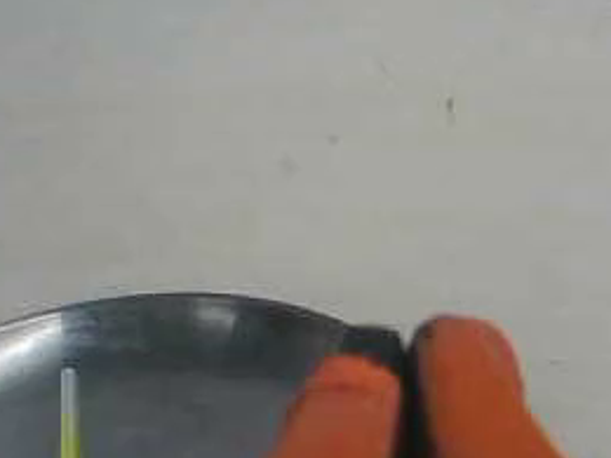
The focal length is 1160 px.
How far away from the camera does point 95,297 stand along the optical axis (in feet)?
1.52

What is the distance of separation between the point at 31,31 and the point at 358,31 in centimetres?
19.8

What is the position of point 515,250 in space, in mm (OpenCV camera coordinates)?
(79, 8, 435)

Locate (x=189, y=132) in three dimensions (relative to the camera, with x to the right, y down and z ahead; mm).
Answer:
(-54, -45, 550)

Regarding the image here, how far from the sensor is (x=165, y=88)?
59.0cm

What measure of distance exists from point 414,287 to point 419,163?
80 mm

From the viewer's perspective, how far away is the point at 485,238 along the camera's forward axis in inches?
17.46

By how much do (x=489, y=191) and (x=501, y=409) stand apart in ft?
1.24

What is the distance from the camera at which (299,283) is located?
44.3 centimetres

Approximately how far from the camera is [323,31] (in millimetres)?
609

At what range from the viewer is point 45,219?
0.51 m

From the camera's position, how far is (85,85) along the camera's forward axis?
609 millimetres

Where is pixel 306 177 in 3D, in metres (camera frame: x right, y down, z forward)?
(0.000, -0.022, 0.500)

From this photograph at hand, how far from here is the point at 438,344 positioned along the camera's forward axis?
0.367 ft

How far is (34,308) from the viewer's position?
1.520 ft

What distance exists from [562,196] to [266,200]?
0.12 meters

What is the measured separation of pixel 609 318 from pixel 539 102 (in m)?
0.15

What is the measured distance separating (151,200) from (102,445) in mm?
142
